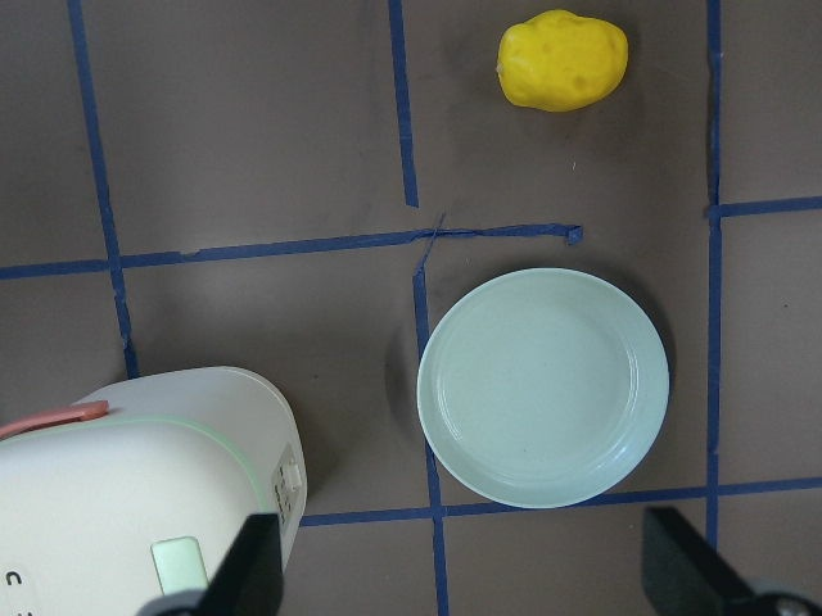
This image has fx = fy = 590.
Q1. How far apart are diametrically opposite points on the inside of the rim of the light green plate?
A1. 188 mm

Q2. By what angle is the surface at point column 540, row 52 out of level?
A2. 7 degrees

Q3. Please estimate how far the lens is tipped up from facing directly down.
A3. 11 degrees

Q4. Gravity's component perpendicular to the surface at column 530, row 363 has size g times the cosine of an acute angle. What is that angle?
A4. 2 degrees

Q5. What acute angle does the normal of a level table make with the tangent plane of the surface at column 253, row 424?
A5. 3 degrees

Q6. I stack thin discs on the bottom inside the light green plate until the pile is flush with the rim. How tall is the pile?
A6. 14 mm

